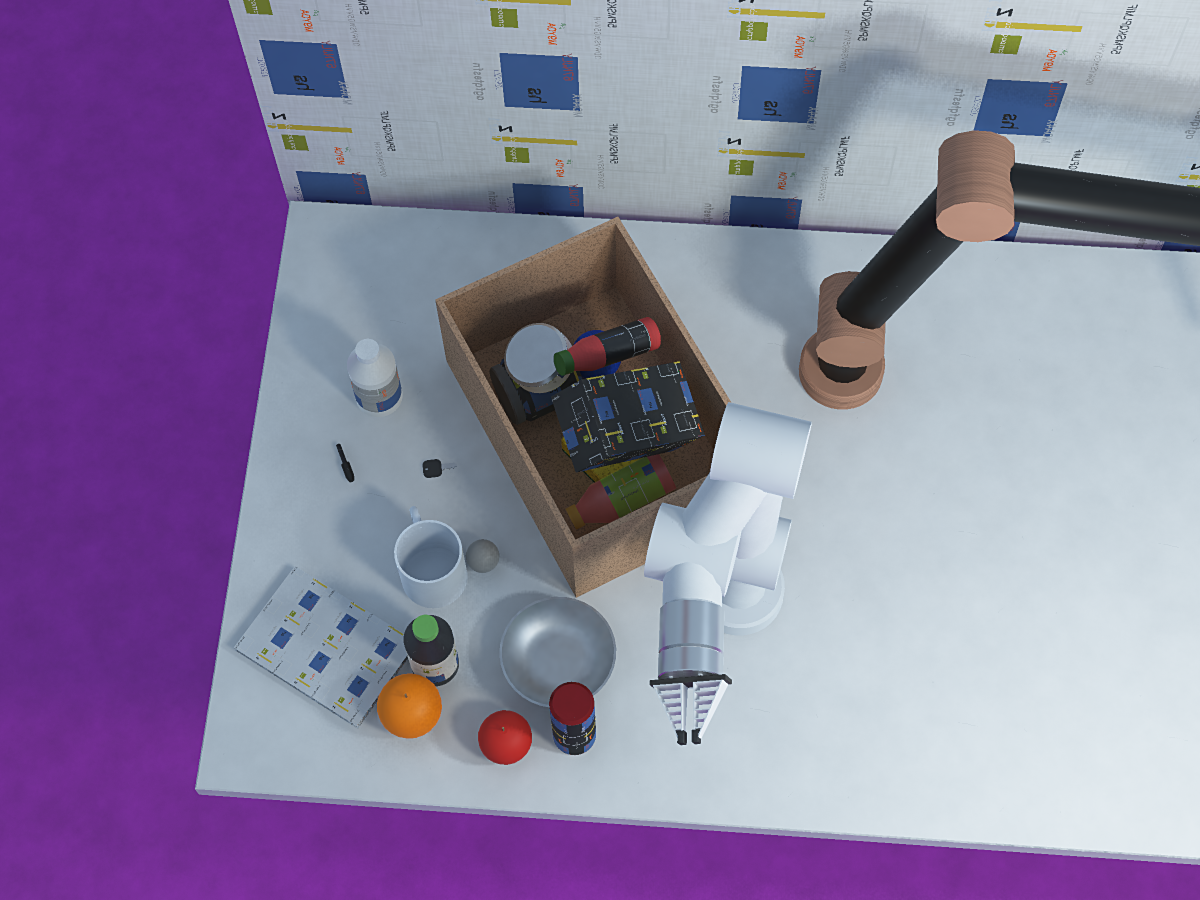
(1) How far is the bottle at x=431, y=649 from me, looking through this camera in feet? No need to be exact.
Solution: 8 feet.
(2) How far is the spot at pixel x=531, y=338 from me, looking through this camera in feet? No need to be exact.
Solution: 8 feet.
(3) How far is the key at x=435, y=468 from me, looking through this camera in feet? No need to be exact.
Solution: 9 feet.
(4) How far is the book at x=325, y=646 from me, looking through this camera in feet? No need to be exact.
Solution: 8 feet.
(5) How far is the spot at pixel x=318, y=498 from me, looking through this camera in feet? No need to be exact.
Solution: 9 feet.
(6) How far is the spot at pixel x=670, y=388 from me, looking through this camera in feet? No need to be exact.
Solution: 8 feet.
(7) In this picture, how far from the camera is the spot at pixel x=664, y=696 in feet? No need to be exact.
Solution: 7 feet.
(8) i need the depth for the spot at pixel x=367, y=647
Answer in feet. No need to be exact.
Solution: 8 feet.
